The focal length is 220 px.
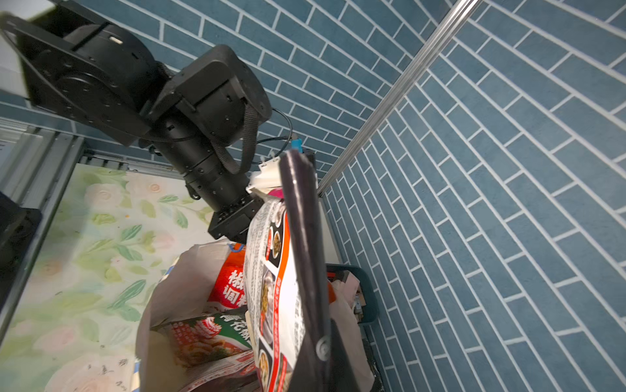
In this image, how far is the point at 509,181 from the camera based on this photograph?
453mm

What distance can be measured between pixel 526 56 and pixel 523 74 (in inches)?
1.37

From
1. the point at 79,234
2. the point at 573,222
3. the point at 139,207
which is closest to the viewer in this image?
the point at 573,222

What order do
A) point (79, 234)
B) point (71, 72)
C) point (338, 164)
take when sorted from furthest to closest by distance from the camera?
point (338, 164)
point (79, 234)
point (71, 72)

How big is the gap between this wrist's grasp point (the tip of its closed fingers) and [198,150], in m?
0.181

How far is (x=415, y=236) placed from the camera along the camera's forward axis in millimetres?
602

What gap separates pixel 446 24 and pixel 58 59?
72.6 cm

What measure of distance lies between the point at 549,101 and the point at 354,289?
0.568 meters

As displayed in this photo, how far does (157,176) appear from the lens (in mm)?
597

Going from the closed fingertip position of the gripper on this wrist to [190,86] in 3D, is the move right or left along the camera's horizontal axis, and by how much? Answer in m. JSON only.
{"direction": "left", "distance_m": 0.101}

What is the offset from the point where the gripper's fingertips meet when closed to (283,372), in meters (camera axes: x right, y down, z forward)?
(-0.015, 0.019, 0.001)

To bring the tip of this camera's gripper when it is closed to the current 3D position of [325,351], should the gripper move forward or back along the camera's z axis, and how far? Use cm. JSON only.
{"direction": "back", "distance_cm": 2.9}

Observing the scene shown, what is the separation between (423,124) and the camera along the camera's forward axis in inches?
24.27

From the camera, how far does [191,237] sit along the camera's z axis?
55.8cm

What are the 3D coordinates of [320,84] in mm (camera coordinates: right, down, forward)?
(14, -300, 596)

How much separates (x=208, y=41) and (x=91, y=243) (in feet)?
1.481

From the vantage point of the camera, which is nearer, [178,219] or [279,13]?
[279,13]

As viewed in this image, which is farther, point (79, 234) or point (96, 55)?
point (79, 234)

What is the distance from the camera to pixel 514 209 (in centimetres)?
44.2

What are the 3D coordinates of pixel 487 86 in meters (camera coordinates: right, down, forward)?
(0.390, -0.246, 0.498)

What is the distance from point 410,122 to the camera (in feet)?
2.125

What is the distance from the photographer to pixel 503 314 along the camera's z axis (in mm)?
439

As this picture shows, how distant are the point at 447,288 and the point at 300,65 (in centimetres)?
62.0

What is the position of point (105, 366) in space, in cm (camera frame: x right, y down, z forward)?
(-35.1, 25.2, 36.4)

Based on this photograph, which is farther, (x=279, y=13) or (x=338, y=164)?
(x=338, y=164)

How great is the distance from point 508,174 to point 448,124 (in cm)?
17.9

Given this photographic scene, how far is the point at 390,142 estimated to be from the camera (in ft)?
2.287
